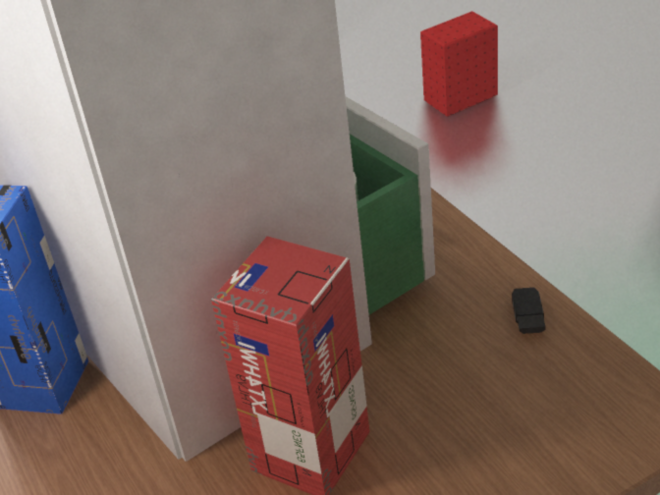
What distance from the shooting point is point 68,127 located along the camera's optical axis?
661 mm

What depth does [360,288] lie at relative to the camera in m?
0.88

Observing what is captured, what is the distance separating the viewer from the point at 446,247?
101.8 cm

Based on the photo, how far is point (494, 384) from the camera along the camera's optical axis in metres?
0.88

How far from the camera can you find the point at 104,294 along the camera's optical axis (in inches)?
31.06

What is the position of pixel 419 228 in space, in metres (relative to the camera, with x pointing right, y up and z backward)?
(0.080, 0.017, -0.925)

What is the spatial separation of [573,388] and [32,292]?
448 mm

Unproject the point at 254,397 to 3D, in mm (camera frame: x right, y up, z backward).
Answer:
(-55, -110, -760)

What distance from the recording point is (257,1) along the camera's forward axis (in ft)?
2.22

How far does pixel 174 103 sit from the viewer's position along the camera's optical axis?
67.2 centimetres

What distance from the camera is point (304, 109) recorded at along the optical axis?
0.75 m

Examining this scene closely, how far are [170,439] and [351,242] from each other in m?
0.22

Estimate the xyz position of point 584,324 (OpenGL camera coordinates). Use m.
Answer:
(0.223, -0.067, -0.918)

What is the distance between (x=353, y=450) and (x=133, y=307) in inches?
8.46

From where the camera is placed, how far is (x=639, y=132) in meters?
2.67

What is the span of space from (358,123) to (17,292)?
33.0 cm

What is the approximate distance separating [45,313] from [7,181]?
0.12 m

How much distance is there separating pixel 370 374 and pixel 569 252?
153.1 cm
